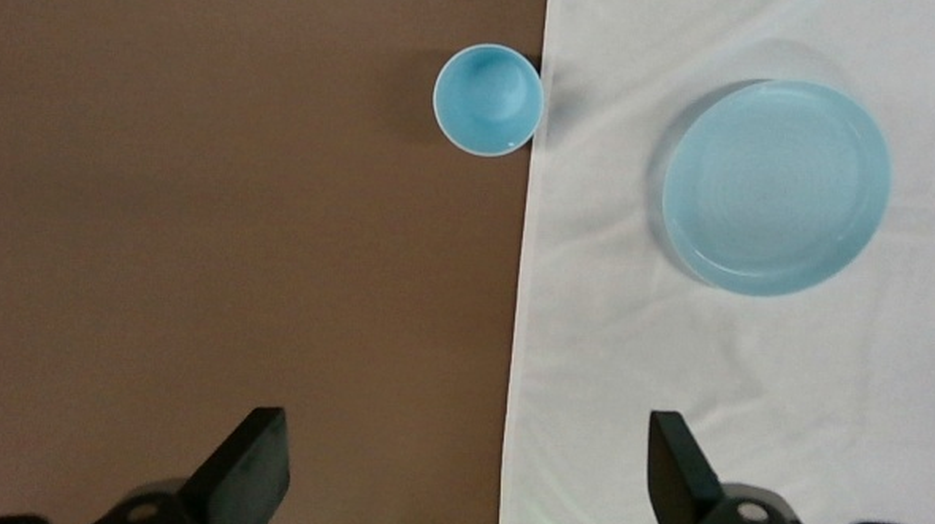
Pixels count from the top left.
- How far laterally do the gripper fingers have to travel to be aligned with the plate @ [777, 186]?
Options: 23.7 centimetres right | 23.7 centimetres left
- 23.7 centimetres right
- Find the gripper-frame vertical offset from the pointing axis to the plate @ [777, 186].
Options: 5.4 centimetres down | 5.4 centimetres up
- 5.4 centimetres up
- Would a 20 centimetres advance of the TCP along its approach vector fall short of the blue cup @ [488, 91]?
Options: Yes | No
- Yes
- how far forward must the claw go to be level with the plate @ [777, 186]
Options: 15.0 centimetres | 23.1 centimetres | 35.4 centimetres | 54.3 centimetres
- 35.4 centimetres
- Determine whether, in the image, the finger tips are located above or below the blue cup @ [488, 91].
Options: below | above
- below
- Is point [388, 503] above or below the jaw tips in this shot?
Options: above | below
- below
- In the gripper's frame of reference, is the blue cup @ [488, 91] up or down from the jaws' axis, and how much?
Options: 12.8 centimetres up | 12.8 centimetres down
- 12.8 centimetres up
